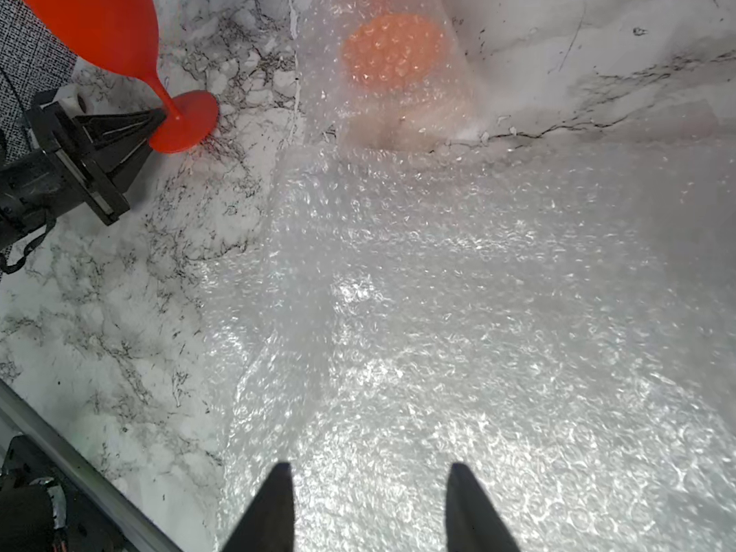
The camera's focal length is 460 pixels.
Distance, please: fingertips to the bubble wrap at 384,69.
24 cm.
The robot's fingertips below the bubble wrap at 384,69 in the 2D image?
Yes.
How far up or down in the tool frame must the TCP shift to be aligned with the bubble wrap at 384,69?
4 cm up.
